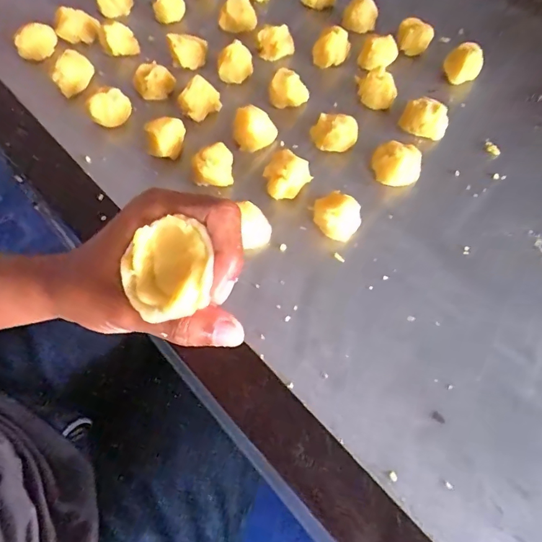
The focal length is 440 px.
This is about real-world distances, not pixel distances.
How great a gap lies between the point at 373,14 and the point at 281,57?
105mm

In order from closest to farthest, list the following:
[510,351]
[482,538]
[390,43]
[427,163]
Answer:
[482,538], [510,351], [427,163], [390,43]

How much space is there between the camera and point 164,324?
198mm

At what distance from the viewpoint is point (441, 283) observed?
0.986 ft

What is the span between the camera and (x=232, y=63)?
1.230ft

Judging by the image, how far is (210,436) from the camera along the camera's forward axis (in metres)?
0.335

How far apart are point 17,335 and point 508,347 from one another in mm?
374

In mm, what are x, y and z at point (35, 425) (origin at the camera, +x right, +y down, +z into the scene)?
(-177, 116, 329)

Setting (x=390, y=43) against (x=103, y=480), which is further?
(x=390, y=43)

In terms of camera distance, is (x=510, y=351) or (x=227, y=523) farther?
(x=227, y=523)

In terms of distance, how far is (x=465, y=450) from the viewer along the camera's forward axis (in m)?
0.243

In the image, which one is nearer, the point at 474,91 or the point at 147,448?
the point at 147,448

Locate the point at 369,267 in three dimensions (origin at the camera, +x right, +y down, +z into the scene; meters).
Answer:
(0.068, -0.002, 0.302)

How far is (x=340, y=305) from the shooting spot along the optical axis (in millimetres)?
288

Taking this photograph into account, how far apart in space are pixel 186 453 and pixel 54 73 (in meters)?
0.328

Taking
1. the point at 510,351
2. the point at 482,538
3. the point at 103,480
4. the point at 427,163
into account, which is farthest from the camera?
the point at 427,163

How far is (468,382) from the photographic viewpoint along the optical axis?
262 millimetres

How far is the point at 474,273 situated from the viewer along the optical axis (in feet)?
1.002

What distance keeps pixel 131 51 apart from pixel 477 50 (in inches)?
12.21

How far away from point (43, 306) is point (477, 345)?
26.1cm

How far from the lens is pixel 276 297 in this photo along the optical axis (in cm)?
29.1

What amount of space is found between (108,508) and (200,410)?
0.290 ft

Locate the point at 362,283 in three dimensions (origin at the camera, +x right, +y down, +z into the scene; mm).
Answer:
(62, 8, 295)
